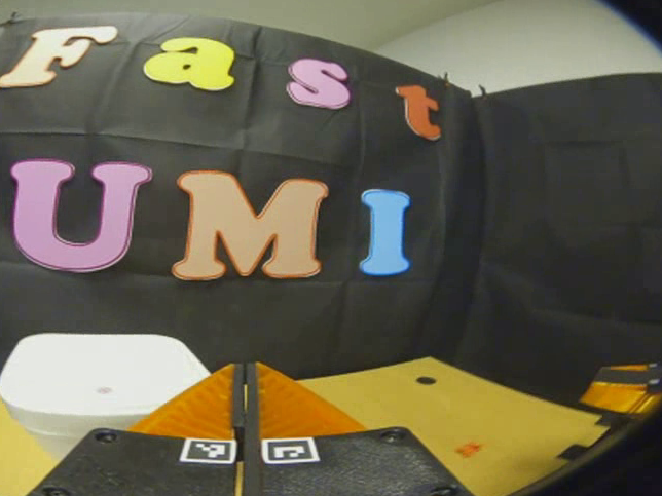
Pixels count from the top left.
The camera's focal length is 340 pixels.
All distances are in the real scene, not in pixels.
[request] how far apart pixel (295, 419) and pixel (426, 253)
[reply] 90.6 cm
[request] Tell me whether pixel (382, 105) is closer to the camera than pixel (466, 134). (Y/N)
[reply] Y
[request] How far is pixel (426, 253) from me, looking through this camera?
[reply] 94.7 cm
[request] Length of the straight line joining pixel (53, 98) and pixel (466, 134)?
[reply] 125.8 cm
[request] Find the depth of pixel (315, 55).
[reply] 81.2 cm
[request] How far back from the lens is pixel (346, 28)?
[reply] 168.5 cm
